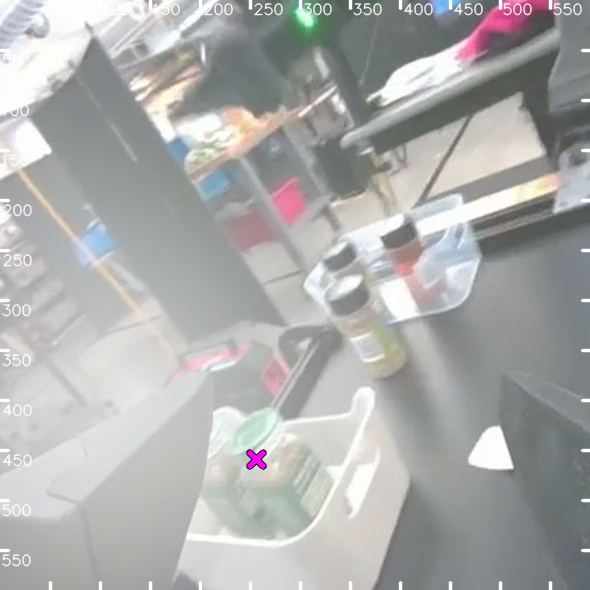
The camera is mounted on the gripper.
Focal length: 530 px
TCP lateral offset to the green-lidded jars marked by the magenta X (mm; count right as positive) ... -48
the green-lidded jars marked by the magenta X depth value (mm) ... 371
